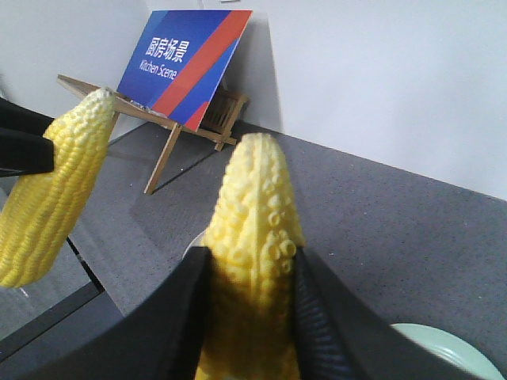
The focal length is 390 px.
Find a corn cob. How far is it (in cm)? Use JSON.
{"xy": [44, 203], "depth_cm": 26.4}
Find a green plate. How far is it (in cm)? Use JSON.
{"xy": [439, 342], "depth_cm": 48.7}
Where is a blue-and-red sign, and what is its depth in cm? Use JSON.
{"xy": [185, 47], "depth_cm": 103.7}
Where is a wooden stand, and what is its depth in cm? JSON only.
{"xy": [220, 116], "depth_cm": 114.5}
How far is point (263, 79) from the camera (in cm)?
104.1
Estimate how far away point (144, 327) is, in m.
0.07
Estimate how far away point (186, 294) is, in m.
0.09
